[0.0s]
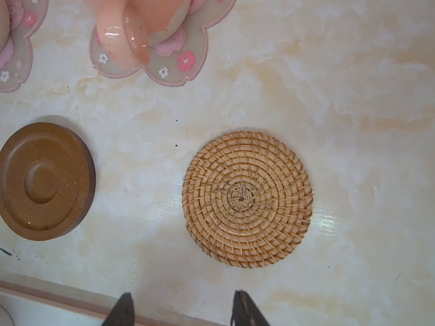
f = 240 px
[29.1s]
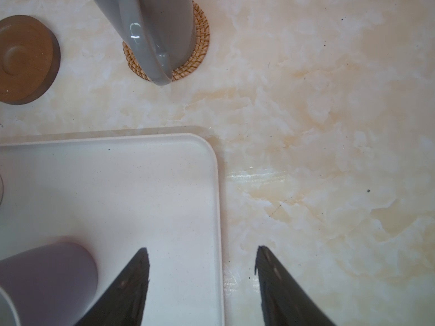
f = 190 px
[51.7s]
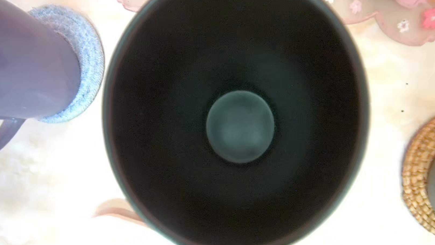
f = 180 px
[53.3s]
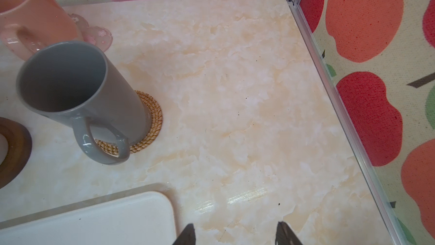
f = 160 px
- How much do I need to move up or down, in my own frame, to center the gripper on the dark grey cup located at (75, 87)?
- Up: 50 mm.
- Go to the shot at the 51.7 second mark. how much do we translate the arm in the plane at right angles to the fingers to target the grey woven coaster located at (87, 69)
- Left: 138 mm, then up: 65 mm.
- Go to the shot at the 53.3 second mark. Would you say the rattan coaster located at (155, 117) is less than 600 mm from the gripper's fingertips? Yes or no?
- Yes.
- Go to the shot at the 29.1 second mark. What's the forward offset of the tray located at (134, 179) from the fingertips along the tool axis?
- Around 117 mm.
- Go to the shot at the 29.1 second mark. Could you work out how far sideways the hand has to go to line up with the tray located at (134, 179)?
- Left: 74 mm.
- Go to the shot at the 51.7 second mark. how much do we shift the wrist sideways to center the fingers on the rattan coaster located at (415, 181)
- Right: 157 mm.
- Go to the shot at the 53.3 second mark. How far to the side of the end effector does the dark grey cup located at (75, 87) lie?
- Left: 192 mm.
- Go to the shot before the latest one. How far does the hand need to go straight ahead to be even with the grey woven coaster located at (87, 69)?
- Around 127 mm.
